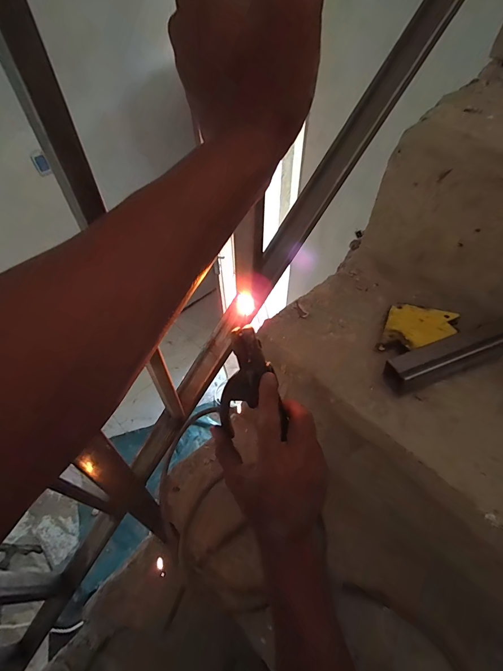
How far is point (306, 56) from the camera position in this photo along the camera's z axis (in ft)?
0.538

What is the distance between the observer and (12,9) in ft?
0.385

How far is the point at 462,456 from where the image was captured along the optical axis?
0.340 meters

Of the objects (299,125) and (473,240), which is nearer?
(299,125)

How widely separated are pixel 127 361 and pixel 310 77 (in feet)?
0.564

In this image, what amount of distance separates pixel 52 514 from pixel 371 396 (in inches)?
104.96

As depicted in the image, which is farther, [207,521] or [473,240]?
[207,521]

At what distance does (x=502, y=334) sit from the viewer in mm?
383

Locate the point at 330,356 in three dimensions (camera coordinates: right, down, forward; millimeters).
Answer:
(102, 26, 425)

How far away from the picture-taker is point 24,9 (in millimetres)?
120

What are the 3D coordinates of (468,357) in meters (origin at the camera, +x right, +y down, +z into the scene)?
(0.248, 0.025, 0.378)

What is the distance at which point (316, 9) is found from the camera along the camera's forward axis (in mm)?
157

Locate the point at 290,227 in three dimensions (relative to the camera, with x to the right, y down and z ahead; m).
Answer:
(0.044, -0.120, 0.368)

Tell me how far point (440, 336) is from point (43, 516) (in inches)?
107.91

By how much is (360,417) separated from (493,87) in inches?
18.16

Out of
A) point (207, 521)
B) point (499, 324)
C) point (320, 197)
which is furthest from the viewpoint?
point (207, 521)

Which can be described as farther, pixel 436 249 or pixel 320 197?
pixel 436 249

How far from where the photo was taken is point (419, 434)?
0.358 meters

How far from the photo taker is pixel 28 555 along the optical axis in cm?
203.4

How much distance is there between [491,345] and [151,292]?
0.388m

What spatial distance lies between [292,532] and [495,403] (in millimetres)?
265

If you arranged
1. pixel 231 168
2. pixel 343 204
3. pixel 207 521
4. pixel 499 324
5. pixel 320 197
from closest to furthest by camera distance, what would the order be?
1. pixel 231 168
2. pixel 320 197
3. pixel 499 324
4. pixel 207 521
5. pixel 343 204

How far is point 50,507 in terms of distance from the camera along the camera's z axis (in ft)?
7.432
